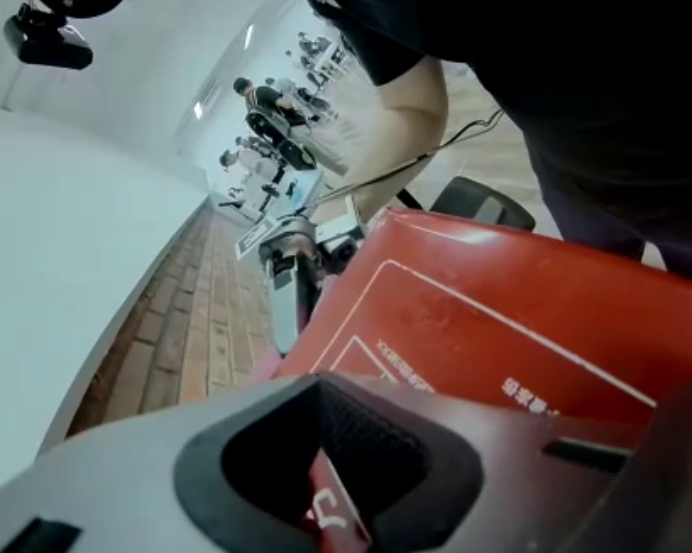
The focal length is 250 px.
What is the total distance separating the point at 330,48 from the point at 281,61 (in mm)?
751

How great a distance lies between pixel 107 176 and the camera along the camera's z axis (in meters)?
0.757

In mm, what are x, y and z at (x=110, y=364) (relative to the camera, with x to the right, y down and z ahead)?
(-396, 165, 321)

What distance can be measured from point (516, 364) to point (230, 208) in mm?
3128

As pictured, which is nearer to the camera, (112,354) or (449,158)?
(112,354)

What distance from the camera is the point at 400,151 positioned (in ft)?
1.053

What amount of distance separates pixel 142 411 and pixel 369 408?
0.424 meters

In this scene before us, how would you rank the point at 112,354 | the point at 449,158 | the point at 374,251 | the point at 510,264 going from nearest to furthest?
the point at 510,264
the point at 374,251
the point at 112,354
the point at 449,158

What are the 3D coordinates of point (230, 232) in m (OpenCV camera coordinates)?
(-0.956, -0.358, 1.942)

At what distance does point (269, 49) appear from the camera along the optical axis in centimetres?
270.1

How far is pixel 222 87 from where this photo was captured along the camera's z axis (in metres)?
2.724

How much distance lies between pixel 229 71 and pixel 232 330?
3775 millimetres

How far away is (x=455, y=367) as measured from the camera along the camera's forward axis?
90 millimetres

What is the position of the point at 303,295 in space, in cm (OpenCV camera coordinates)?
(-3.8, 1.7, 22.5)

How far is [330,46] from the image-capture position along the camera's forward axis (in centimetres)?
278.7

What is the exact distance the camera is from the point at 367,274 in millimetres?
149

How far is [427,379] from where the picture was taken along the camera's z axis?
0.096 m

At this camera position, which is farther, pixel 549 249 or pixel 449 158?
pixel 449 158

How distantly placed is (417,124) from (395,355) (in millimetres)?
333

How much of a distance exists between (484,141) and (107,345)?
2348 millimetres

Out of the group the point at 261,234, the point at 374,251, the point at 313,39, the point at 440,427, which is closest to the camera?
the point at 440,427

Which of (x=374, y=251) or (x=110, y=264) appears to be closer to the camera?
(x=374, y=251)

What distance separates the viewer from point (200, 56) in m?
2.081
